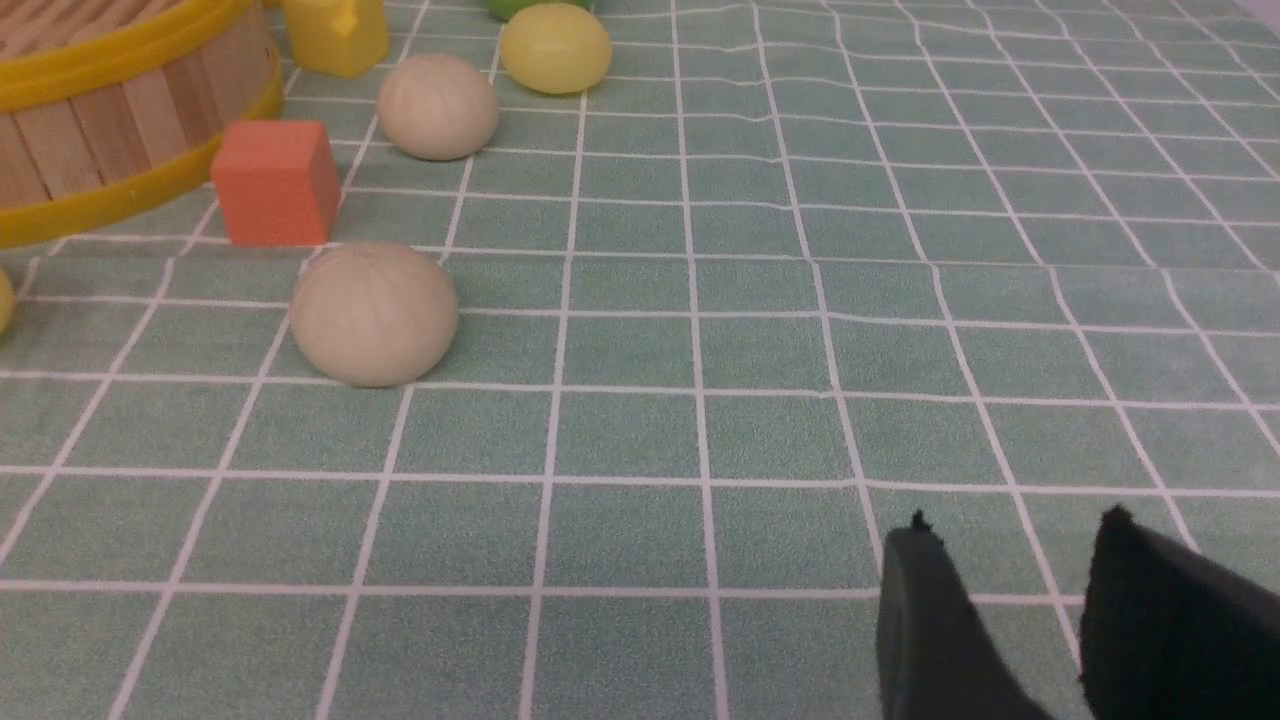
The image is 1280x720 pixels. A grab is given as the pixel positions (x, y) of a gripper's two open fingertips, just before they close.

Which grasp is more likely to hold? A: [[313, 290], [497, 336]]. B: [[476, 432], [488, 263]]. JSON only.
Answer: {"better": "A", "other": "slips"}

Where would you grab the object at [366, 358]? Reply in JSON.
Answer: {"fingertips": [[253, 355], [500, 318]]}

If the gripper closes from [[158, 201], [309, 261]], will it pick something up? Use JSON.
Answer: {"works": false, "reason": "slips"}

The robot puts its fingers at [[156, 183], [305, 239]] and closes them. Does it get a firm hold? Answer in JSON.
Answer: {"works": false, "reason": "blocked"}

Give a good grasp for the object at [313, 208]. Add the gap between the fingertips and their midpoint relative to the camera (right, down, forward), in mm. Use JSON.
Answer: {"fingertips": [[211, 203], [360, 205]], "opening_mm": 56, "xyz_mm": [-145, -67, 354]}

